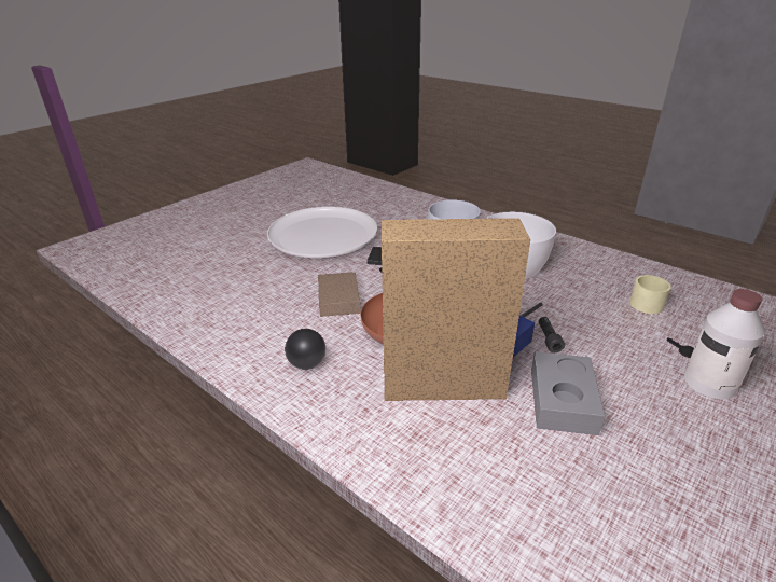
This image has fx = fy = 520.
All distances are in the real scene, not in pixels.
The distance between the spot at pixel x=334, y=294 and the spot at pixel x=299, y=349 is 17.0 cm.
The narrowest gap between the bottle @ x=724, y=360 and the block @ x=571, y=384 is 13.1 cm.
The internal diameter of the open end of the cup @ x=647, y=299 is 4.5 cm.
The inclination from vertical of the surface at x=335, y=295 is 90 degrees.
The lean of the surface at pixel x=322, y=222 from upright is 90 degrees.
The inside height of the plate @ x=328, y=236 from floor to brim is 1.5 cm.
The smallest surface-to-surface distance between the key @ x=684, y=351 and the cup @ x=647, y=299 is 6.6 cm.
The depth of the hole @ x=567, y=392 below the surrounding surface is 1.5 cm.
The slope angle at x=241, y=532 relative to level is 0 degrees.
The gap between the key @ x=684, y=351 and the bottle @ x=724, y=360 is 1.8 cm.
